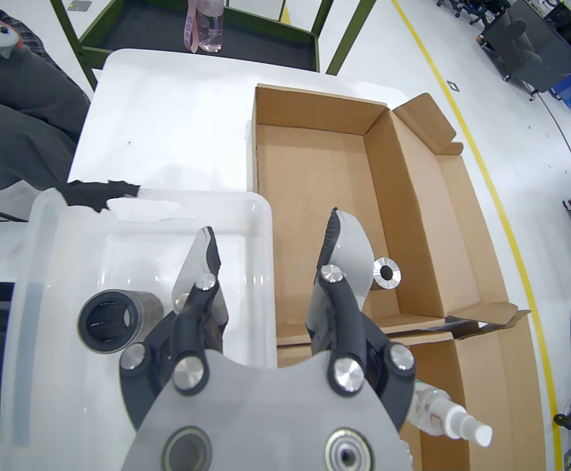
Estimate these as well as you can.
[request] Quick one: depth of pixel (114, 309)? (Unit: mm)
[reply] 190 millimetres
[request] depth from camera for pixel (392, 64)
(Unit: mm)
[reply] 1600 millimetres
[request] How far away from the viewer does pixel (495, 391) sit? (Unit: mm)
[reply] 266 millimetres
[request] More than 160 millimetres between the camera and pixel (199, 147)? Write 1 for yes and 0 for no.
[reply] 1
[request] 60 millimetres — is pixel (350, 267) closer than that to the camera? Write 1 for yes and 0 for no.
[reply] 0
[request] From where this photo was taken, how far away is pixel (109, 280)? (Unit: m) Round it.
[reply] 0.24 metres
